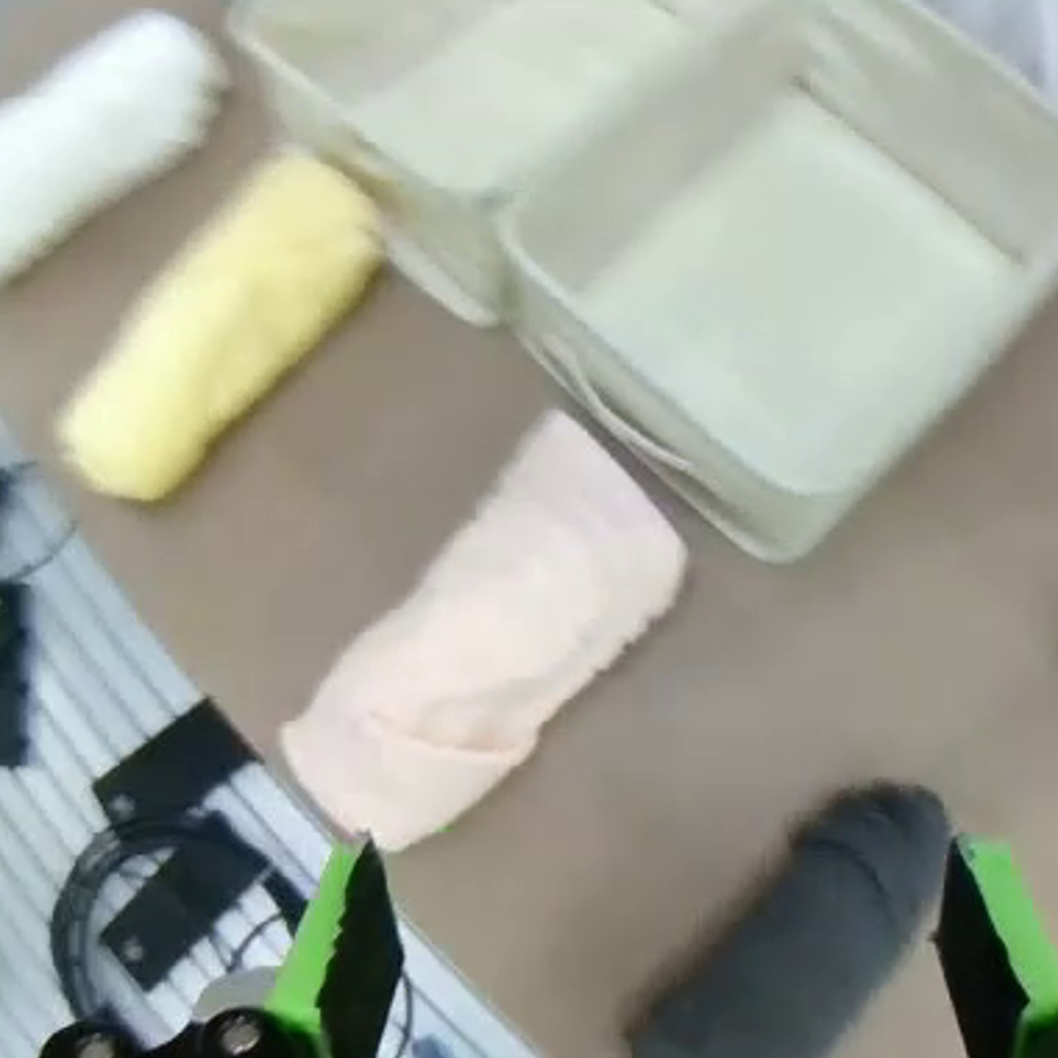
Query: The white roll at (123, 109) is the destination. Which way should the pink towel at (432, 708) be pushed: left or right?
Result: Left.
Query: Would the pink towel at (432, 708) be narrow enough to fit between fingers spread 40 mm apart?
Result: No.
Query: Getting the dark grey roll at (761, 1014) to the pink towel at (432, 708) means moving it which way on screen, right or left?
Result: Left.
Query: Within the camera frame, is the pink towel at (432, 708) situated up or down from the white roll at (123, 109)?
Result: Down.
